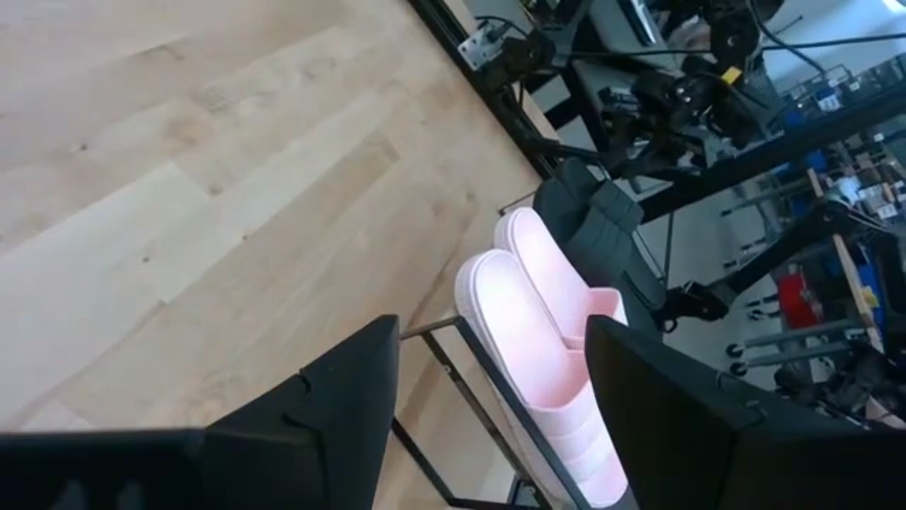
Under 600 millimeters from my fingertips to the pink slides near <545, 326>? Answer yes or no.
Yes.
